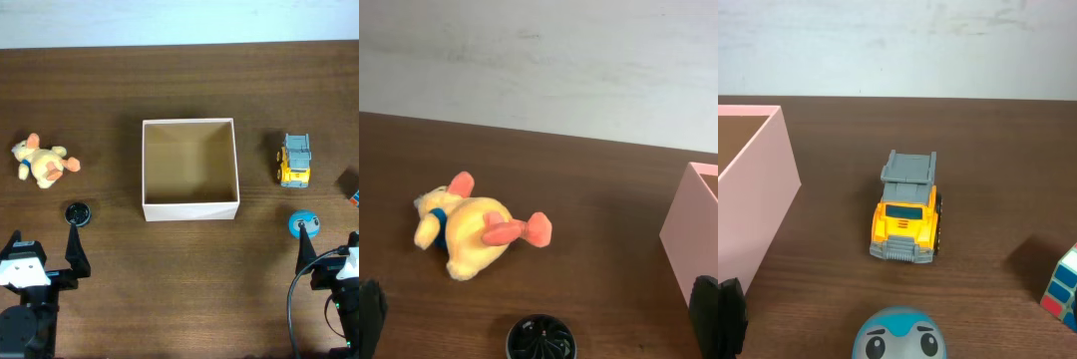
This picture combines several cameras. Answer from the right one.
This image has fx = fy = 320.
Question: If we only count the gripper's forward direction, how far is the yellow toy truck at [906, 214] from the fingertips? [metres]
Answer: 0.167 m

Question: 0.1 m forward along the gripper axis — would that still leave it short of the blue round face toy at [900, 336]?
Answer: no

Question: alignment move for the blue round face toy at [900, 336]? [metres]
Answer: left: 0.001 m and down: 0.089 m

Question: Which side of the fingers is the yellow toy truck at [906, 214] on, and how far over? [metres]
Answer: right: 0.003 m

